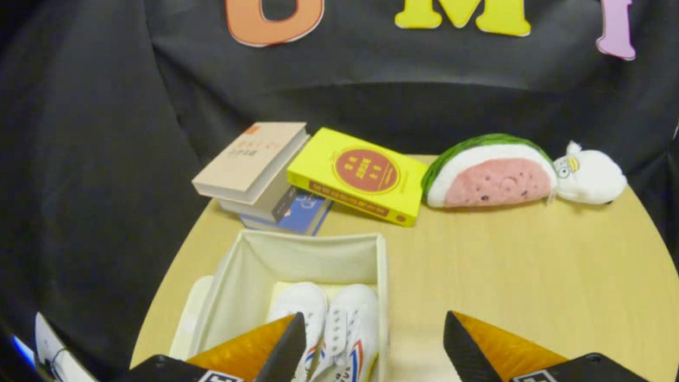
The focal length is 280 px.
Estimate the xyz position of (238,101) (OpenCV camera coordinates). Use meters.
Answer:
(-0.341, -0.335, 0.831)

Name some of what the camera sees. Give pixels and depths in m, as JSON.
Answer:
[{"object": "storage box", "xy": [292, 253], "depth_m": 0.365}, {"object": "yellow book", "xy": [359, 174], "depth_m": 0.555}, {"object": "watermelon-slice plush", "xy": [490, 176], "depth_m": 0.478}, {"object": "small white plush toy", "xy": [589, 176], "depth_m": 0.423}]

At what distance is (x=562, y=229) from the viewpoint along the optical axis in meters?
0.44

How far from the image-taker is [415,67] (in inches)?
26.14

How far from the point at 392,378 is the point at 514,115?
2.638 ft

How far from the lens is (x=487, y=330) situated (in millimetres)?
103

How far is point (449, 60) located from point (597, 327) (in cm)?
77.9

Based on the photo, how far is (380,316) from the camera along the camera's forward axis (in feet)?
0.78

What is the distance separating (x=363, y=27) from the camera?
621 mm

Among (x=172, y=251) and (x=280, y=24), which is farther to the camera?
(x=172, y=251)

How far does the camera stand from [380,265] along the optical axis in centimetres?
28.7

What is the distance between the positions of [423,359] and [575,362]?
328mm

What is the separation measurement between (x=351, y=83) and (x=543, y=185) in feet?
1.91

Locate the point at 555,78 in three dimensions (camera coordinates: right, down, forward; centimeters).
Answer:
(59.7, -38.8, 55.1)

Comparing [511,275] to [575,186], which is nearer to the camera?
[511,275]

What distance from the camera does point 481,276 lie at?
1.319 feet

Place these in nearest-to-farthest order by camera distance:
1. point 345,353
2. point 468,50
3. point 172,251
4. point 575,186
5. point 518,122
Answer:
point 345,353
point 575,186
point 468,50
point 518,122
point 172,251

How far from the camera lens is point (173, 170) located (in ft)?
2.89
